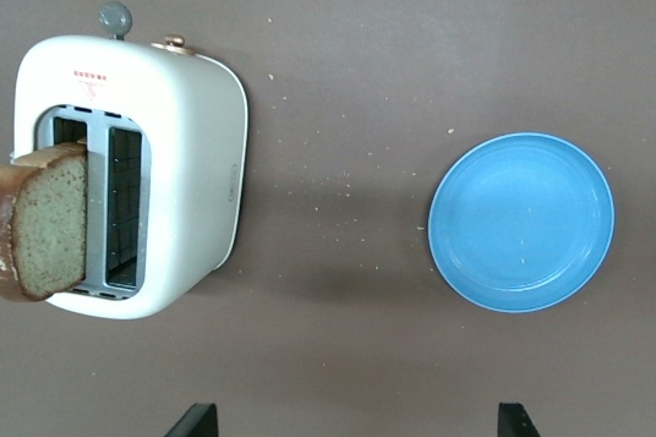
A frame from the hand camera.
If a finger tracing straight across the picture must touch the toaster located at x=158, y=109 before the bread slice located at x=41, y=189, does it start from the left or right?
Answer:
right
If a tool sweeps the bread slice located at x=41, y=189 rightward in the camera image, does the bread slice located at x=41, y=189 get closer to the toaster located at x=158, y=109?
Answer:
yes
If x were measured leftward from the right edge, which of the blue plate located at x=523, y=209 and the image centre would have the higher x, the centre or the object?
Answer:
the centre
